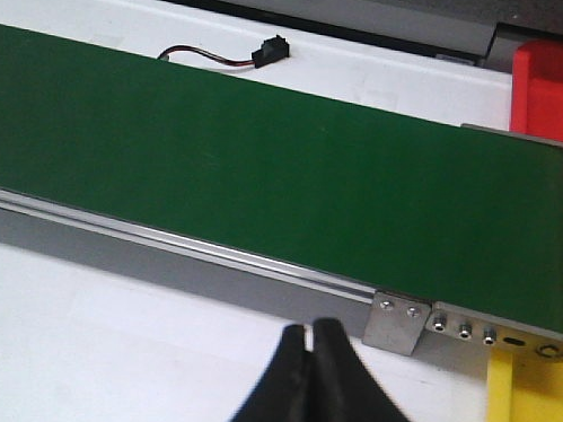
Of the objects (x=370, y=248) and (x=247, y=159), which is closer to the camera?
(x=370, y=248)

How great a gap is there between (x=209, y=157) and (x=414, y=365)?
0.646ft

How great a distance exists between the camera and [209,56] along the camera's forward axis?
0.53 metres

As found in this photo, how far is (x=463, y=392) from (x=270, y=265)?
0.493 ft

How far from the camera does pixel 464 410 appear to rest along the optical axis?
1.126 ft

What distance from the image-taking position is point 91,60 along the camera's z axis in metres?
0.44

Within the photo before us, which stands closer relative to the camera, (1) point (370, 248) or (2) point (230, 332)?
(1) point (370, 248)

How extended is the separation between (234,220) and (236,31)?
29.6cm

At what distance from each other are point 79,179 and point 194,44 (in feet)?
0.81

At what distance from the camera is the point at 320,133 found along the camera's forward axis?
397mm

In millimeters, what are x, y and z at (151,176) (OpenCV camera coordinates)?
(-86, -23, 373)

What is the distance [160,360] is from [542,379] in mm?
249

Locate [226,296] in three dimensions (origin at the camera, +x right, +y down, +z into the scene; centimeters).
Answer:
(-4.0, 6.1, 39.9)

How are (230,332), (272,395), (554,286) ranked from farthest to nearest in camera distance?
1. (230,332)
2. (554,286)
3. (272,395)

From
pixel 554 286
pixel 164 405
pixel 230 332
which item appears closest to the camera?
pixel 554 286

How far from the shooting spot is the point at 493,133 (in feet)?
1.29

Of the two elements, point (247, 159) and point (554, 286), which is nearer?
point (554, 286)

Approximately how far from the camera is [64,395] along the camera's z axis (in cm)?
35.5

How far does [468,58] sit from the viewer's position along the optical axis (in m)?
0.55

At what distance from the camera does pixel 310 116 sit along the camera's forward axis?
1.335 feet

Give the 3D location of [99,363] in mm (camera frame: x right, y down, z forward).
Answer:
(-117, 99, 368)

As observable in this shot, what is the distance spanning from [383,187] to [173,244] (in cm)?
14.1

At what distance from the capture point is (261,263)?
0.34 metres
